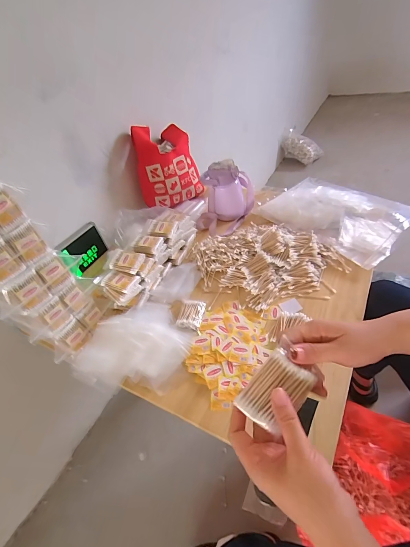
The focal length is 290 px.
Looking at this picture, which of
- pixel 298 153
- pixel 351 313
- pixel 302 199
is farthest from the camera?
pixel 298 153

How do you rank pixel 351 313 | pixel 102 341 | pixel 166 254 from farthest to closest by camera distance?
pixel 166 254, pixel 102 341, pixel 351 313

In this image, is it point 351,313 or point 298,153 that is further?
point 298,153

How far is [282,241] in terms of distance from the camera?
73.4 cm

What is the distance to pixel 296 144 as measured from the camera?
220.0 cm

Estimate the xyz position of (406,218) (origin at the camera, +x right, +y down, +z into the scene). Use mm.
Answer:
(537, -148, 722)

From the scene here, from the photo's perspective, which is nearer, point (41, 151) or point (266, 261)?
point (266, 261)

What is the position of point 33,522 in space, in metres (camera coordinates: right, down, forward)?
(-0.501, 0.735, 0.937)

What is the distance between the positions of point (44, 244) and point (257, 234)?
1.650ft

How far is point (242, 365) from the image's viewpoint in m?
0.576

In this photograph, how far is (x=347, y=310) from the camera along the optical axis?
618 mm

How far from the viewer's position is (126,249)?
30.51 inches

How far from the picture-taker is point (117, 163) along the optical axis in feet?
3.313

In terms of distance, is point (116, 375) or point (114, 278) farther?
point (114, 278)

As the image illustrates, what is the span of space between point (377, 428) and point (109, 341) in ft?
2.374

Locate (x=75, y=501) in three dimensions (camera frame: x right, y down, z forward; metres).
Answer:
(-0.390, 0.700, 0.960)

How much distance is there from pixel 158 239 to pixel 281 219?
0.364 meters

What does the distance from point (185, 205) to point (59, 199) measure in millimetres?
406

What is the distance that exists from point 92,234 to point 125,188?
0.716 ft

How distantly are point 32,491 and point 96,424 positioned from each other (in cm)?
23.9

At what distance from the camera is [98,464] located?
102.5cm

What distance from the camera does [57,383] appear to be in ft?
3.749

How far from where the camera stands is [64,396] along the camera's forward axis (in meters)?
1.118
